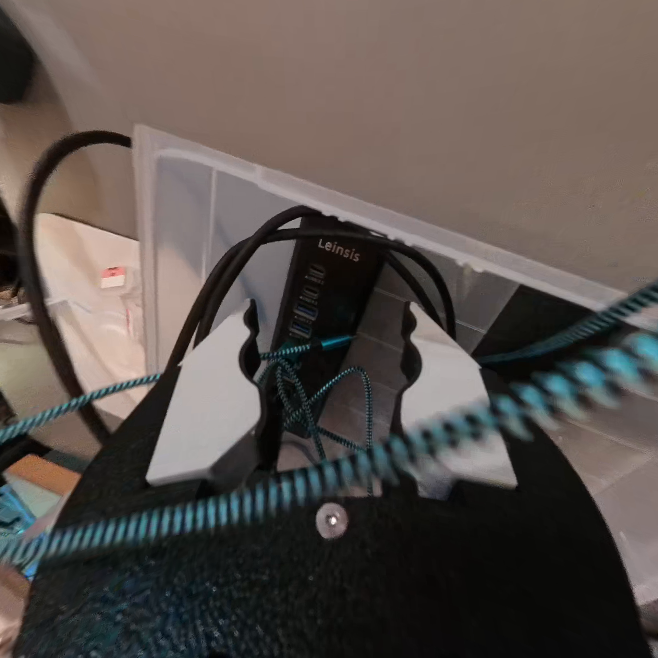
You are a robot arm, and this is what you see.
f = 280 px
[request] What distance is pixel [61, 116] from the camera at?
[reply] From the lens, pixel [61, 116] is about 18.6 centimetres away.
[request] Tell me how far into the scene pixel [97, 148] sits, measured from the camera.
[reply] The depth of pixel [97, 148] is 18.9 centimetres.
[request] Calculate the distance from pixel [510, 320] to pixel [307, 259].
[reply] A string stretched from pixel [510, 320] to pixel [307, 259] would measure 12.4 centimetres.
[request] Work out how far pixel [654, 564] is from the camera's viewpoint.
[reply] In camera coordinates, pixel [654, 564] has a depth of 16.2 centimetres.
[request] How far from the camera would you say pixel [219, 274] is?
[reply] From where the picture was taken, pixel [219, 274] is about 12.2 centimetres away.
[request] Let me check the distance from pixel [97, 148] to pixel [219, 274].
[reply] The 3D distance between pixel [97, 148] and pixel [219, 274] comes to 16.3 centimetres.
